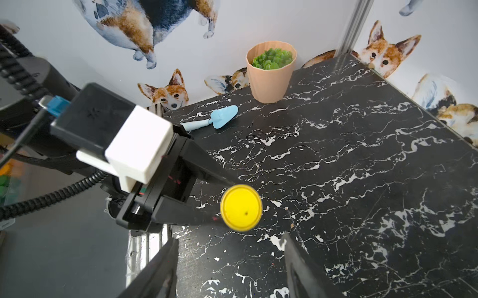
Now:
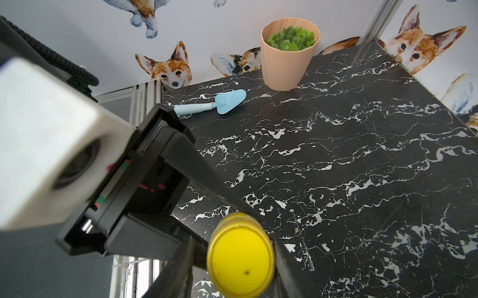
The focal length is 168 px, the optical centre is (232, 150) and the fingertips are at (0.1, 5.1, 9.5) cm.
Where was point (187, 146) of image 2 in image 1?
[198, 147]
